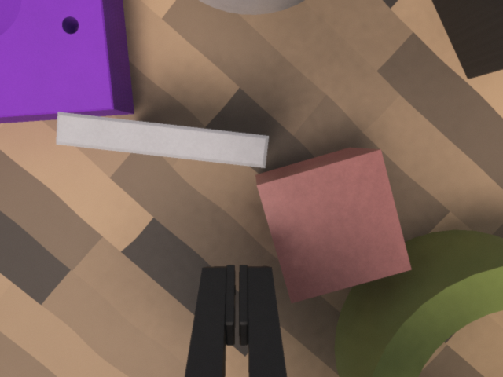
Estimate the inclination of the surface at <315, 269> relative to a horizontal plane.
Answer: 0°
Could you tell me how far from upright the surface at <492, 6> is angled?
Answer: 0°
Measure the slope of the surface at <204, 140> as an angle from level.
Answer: 0°
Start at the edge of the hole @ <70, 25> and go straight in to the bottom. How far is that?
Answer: 0.4 inches
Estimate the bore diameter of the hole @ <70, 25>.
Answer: 0.2 inches
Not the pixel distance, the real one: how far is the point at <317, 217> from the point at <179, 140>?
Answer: 2.1 inches
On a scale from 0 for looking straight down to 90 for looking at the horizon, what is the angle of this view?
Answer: 7°
